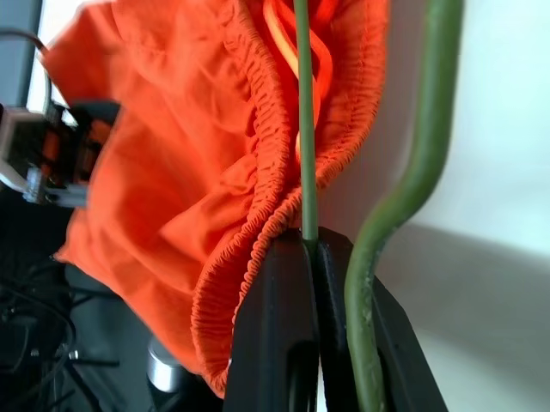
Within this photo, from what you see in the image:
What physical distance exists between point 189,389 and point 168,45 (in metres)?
0.332

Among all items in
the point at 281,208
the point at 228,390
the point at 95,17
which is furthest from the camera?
the point at 95,17

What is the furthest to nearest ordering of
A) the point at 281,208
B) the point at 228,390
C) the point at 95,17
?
the point at 95,17, the point at 281,208, the point at 228,390

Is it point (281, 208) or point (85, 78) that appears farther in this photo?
point (85, 78)

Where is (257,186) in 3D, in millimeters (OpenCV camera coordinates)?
(-4, -5, 93)

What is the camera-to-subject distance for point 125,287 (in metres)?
0.138

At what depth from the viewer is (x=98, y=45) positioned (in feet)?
0.679

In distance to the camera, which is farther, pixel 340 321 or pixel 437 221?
pixel 437 221

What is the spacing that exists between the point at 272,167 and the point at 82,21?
18.8cm

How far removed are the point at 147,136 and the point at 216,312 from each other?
0.102m

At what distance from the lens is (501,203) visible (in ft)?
0.309

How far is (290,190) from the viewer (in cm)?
8.8

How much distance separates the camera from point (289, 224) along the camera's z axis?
81 millimetres

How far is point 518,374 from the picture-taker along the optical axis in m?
0.089

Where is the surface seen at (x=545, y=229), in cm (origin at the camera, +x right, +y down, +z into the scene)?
(7.2, 0.7, 8.8)

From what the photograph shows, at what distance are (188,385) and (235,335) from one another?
1.126 ft

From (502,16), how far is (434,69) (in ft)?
0.249

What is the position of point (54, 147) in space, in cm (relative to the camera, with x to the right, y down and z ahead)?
(-14.8, -4.0, 22.8)

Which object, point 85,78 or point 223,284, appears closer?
point 223,284

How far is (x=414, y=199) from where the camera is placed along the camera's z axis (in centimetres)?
5.4

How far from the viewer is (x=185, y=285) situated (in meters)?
0.118

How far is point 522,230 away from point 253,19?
9.8 centimetres

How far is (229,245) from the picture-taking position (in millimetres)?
89
